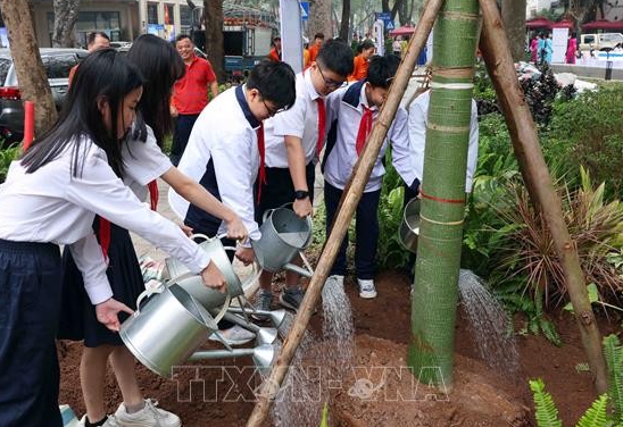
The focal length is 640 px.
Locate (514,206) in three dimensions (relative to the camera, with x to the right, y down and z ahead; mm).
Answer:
(1195, -43, 3797)

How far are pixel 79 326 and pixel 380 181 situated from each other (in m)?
2.02

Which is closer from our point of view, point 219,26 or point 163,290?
point 163,290

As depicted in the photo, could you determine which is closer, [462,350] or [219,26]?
[462,350]

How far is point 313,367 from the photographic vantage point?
110 inches

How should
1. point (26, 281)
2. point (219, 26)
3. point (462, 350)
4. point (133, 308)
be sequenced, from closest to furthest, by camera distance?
point (26, 281) → point (133, 308) → point (462, 350) → point (219, 26)

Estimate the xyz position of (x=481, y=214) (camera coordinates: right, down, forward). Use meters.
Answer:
(1.03, 0.00, 3.92)

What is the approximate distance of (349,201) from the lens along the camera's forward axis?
2.27 meters

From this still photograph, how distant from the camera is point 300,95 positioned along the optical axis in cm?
342

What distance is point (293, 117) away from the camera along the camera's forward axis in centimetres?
336

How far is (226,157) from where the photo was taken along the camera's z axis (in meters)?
2.85

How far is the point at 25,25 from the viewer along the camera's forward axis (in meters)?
6.87

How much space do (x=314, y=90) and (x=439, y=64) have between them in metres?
1.23

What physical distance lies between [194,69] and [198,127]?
467 cm

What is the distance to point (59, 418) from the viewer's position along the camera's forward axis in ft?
7.71

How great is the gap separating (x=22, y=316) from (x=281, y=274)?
243 centimetres

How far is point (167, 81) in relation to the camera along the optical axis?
260 centimetres

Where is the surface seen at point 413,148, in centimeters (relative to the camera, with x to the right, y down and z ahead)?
(57, -37, 364)

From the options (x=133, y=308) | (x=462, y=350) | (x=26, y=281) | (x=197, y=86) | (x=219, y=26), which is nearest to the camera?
(x=26, y=281)

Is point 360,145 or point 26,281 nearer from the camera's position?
point 26,281

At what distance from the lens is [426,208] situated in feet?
8.11

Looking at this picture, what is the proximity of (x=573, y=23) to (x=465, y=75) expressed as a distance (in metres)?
41.5

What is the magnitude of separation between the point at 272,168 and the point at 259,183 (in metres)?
0.24
